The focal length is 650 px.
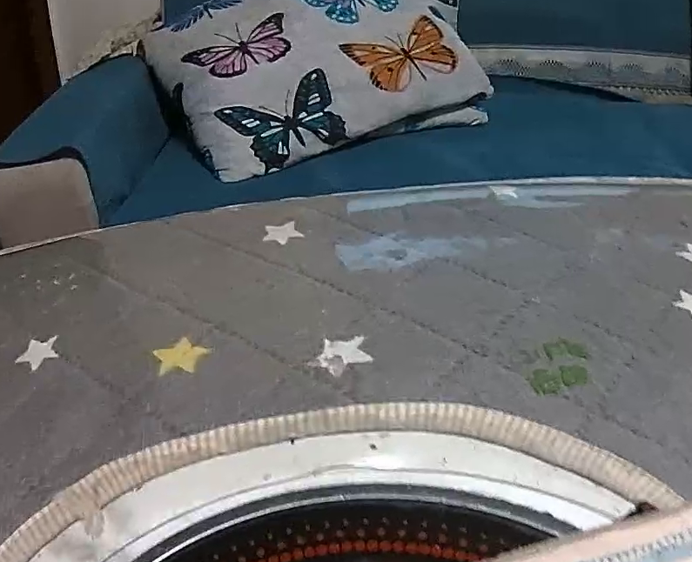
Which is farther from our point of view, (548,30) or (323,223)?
(548,30)

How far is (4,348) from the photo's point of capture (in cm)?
30.8

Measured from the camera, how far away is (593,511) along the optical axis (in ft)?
0.64

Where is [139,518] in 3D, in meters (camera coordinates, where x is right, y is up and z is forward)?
(-0.077, -0.080, 0.214)

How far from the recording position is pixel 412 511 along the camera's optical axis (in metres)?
0.21

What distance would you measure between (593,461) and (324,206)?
229mm

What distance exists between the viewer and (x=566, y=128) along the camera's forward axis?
1.33 metres

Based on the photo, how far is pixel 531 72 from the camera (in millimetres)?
1566

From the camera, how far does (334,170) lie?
46.55 inches

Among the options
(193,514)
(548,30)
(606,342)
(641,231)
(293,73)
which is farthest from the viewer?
(548,30)

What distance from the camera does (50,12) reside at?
62.04 inches

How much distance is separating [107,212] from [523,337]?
3.118 feet

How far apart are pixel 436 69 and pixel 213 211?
3.297 ft

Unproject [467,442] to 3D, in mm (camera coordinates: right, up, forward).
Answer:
(44, -58, 228)

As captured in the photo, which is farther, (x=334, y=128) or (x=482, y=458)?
(x=334, y=128)

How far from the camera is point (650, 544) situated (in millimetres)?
153

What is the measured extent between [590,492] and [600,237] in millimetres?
180

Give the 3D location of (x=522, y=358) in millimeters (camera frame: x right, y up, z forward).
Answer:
(73, -31, 261)

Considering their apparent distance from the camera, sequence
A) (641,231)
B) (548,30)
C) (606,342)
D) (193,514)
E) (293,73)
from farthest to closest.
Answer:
1. (548,30)
2. (293,73)
3. (641,231)
4. (606,342)
5. (193,514)

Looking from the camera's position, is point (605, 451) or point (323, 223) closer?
point (605, 451)

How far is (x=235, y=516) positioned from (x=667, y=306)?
0.22 meters

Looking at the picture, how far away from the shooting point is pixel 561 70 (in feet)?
5.12

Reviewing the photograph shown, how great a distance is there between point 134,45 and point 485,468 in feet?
4.68
